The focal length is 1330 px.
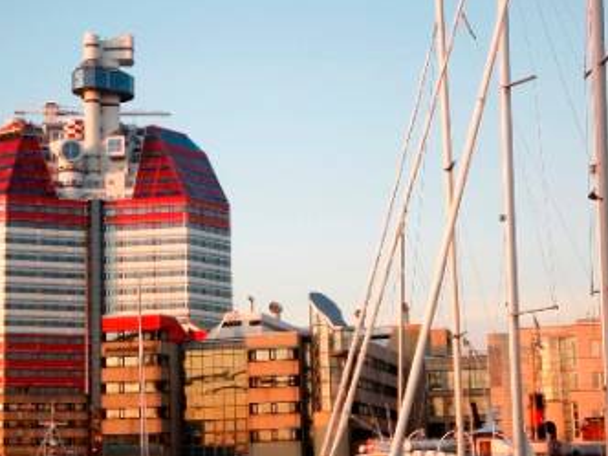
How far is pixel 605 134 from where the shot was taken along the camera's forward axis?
22331mm

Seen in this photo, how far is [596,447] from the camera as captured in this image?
81.2 meters

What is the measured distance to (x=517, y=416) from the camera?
36636 mm

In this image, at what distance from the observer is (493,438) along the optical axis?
78.9 m

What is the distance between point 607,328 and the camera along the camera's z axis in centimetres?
2190

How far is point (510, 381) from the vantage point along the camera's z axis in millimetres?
39215
